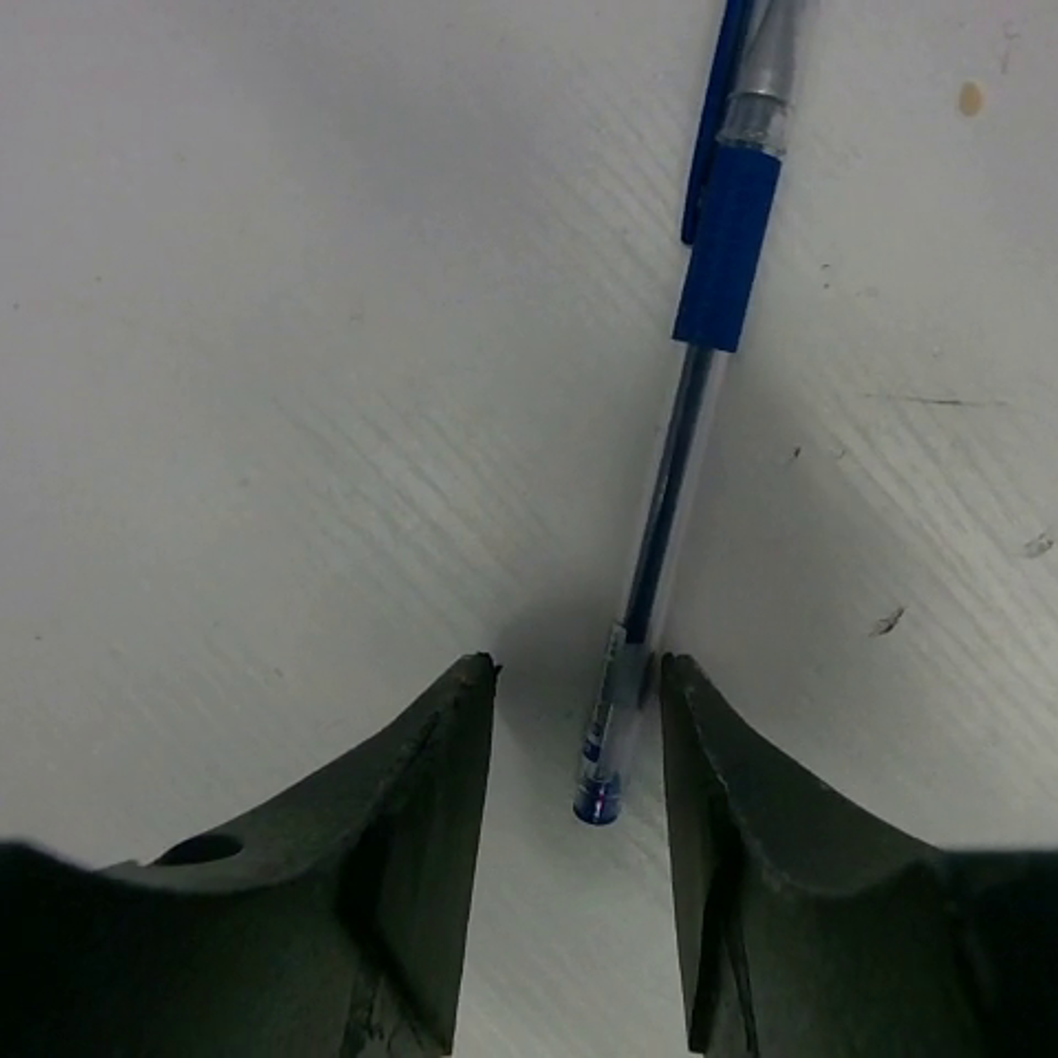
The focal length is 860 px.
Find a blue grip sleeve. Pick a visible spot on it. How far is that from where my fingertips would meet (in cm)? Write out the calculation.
Where the fingertips would meet: at (587, 678), depth ≈ 14.8 cm
Blue grip sleeve: at (741, 186), depth ≈ 12.8 cm
Forward = object depth − fingertip depth = 12.8 − 14.8 = -2.0 cm
Right of the fingertips ≈ 2.4 cm
Down from the fingertips ≈ -7.7 cm
Total distance = √(forward² + right² + down²) = √((-2.0)² + 2.4² + (-7.7)²) = 8.3 cm
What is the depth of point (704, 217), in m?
0.131
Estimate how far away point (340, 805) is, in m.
0.085
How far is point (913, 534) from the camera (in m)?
0.141
